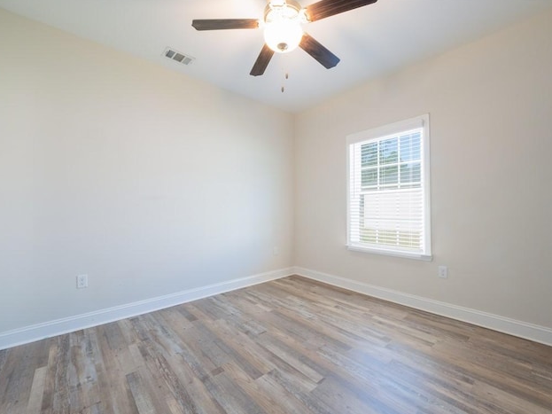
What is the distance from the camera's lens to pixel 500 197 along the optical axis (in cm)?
226

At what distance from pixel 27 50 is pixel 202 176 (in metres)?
1.85

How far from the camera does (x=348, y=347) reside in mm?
1976

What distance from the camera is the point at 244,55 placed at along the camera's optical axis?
2.60m

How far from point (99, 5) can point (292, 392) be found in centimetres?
323

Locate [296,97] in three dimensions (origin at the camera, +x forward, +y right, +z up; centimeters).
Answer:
(360, 30, 162)

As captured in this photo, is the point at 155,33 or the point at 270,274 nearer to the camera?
the point at 155,33

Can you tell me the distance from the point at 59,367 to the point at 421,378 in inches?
98.9

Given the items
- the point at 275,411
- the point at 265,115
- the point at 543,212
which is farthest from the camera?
the point at 265,115

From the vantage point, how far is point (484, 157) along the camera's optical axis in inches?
92.1

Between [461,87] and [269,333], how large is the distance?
304cm

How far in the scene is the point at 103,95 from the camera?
7.98 feet

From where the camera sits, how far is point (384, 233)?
3.05 metres

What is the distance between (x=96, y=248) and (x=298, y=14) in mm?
2681

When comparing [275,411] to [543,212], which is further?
[543,212]

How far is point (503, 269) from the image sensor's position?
7.33 ft

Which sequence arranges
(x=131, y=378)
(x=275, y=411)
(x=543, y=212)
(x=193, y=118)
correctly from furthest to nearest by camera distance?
1. (x=193, y=118)
2. (x=543, y=212)
3. (x=131, y=378)
4. (x=275, y=411)

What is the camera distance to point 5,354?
186 centimetres

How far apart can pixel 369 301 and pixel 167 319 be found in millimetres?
2284

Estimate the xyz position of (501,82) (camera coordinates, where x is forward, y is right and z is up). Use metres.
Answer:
(2.25, 2.06, 1.14)

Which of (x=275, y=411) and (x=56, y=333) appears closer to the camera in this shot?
(x=275, y=411)

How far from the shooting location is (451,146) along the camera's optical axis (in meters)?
2.53

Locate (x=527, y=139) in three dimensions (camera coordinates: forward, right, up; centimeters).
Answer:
(213, 217, 58)
